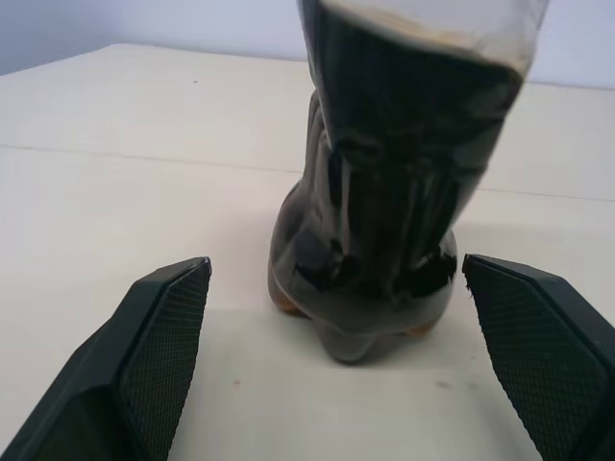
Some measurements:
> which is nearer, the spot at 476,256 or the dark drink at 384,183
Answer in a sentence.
The spot at 476,256 and the dark drink at 384,183 differ in depth, and the closer of them is the dark drink at 384,183.
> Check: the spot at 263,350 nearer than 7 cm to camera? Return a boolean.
false
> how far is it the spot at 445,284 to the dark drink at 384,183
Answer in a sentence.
The direct distance between the spot at 445,284 and the dark drink at 384,183 works out to 4.1 cm.
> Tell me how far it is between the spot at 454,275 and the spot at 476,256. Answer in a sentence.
The 3D distance between the spot at 454,275 and the spot at 476,256 comes to 2.8 cm.
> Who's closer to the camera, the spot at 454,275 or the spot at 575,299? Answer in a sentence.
Depth-wise, of the spot at 454,275 and the spot at 575,299, the nearer is the spot at 575,299.
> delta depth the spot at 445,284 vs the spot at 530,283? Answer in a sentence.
The spot at 445,284 is farther from the camera than the spot at 530,283 by 2.1 cm.
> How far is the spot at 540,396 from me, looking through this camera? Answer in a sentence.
From the look of it, the spot at 540,396 is 7.0 cm from the camera.
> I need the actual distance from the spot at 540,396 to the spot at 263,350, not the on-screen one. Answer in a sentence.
The distance from the spot at 540,396 to the spot at 263,350 is 6.8 cm.
